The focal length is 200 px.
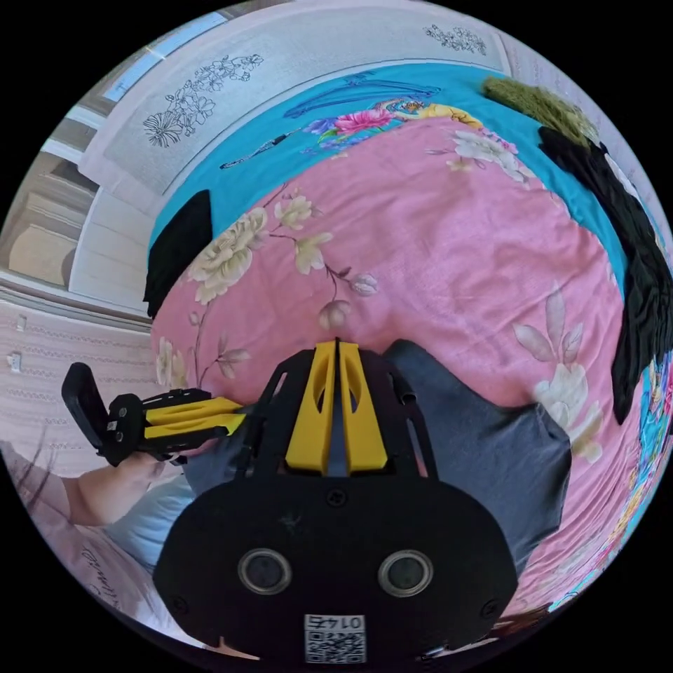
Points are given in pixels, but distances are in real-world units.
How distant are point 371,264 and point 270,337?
0.13m

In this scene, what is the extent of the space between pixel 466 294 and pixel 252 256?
26.4cm

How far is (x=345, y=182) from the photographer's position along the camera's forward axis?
0.21 m

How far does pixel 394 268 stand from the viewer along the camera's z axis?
17.2cm

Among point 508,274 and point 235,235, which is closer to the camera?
point 508,274

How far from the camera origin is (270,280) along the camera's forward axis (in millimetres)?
226

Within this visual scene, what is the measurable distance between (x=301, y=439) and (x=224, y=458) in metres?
0.24

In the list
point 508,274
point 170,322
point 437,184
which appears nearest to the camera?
point 508,274

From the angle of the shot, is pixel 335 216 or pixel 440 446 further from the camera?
pixel 335 216

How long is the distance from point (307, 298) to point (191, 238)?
339 millimetres

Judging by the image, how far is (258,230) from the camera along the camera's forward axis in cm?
25.2

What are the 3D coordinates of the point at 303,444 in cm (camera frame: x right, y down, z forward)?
(-1.2, 3.6, 6.4)

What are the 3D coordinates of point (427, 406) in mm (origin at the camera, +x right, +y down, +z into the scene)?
(75, 52, 148)

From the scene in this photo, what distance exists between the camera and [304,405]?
7.8 cm

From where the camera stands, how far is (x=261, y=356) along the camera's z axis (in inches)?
8.37

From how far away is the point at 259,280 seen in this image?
0.23 meters

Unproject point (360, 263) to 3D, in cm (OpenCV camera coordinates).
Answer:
(2.3, -7.8, 18.4)

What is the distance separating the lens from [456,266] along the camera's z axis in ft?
0.50

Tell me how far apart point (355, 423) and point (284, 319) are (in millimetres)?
162

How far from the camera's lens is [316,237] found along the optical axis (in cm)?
20.9

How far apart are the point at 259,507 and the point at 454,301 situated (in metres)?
0.18

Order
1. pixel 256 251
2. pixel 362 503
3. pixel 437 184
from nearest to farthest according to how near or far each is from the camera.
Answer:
pixel 362 503
pixel 437 184
pixel 256 251
